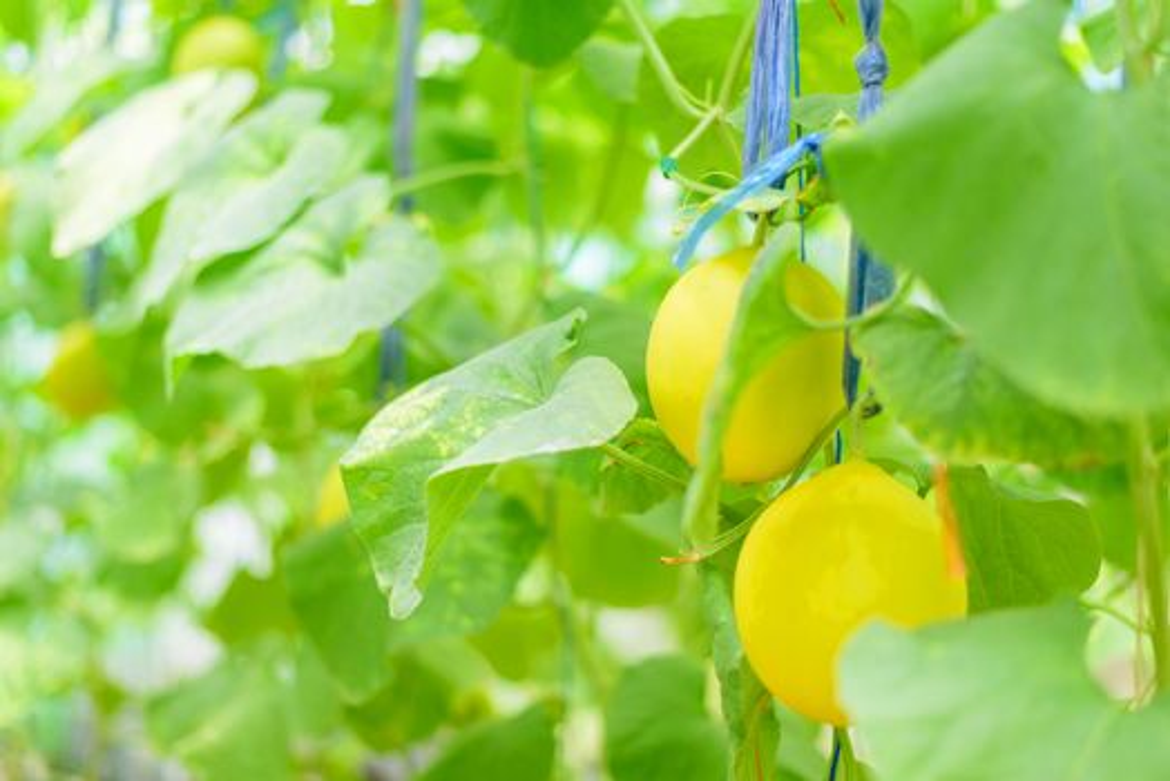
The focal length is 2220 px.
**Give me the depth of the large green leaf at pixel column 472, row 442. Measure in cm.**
129.7 cm

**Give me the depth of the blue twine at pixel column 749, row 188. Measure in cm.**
121.6 cm

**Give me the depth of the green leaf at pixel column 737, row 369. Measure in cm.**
110.7 cm

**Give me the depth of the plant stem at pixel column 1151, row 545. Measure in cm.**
119.1 cm

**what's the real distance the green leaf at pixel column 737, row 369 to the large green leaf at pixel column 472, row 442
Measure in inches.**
9.5 in

